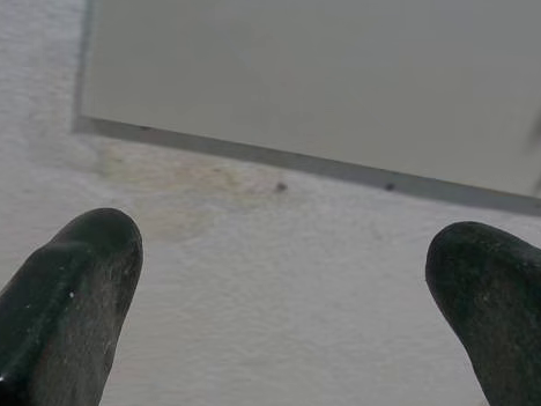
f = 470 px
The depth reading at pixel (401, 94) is 20.2 cm.
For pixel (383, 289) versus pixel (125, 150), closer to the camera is pixel (125, 150).
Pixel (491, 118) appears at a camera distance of 21.4 cm.
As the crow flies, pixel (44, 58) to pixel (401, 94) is 14.6 cm.
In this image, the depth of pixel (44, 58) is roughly 17.8 cm.
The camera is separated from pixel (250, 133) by 20.3 cm.
